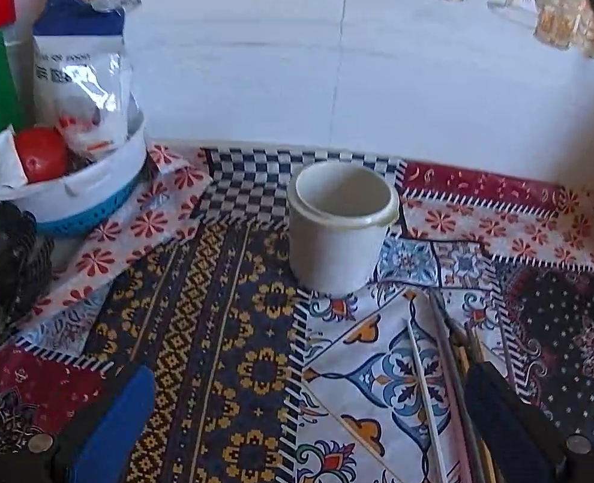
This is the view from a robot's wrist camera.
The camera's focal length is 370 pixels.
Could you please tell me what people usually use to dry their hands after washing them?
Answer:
A towel.
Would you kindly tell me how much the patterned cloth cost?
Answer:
Sorry, the photo can't show that.
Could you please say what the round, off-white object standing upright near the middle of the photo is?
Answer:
It looks like an empty cup or small pot.
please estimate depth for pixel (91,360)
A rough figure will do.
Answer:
0.27 meters
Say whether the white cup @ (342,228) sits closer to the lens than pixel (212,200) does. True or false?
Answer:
true
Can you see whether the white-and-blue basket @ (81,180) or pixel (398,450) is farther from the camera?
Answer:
the white-and-blue basket @ (81,180)
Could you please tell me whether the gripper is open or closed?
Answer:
The gripper is open, with its two jaws held well apart.
